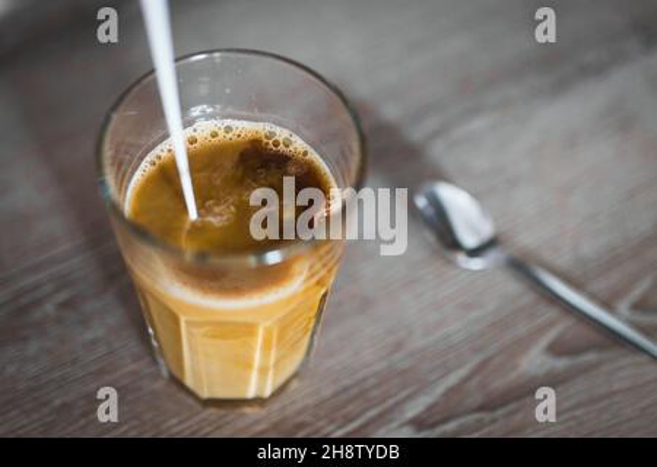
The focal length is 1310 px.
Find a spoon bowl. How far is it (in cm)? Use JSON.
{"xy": [459, 225], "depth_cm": 52.7}
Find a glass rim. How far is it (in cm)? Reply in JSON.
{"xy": [199, 253], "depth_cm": 40.3}
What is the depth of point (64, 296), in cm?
50.8
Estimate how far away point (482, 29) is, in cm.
60.4
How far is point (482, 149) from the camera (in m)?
0.56
